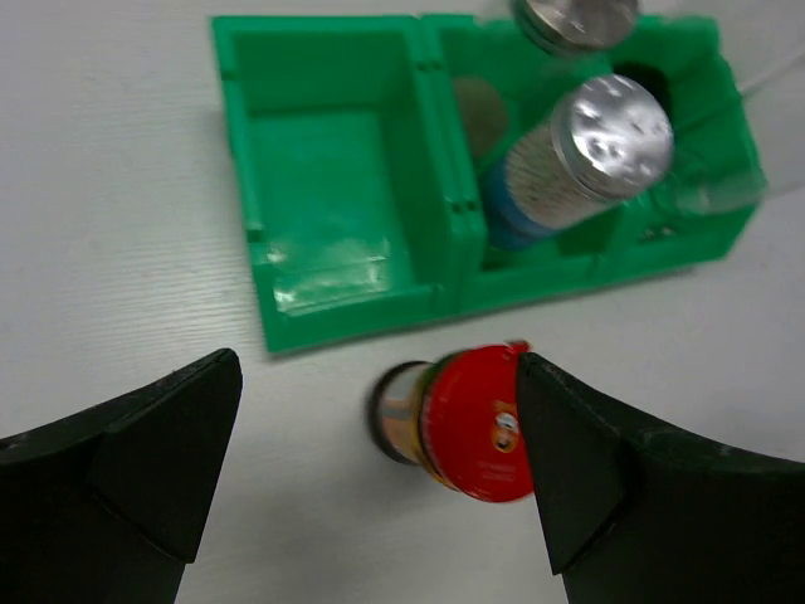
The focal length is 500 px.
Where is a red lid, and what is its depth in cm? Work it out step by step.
Location: (471, 424)
Endpoints: (474, 350), (478, 498)
Size in pixels = sqrt((478 - 474)^2 + (498 - 350)^2) = 148 px
Real size: about 6.0 cm
Depth = focal length * real size / size in pixels = 500 * 6.0 / 148 = 20.3 cm
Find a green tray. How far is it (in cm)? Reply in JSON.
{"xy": [365, 223], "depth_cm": 34.7}
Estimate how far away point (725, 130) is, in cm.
36.5
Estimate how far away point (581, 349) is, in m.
0.377
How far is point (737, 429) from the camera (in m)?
0.403
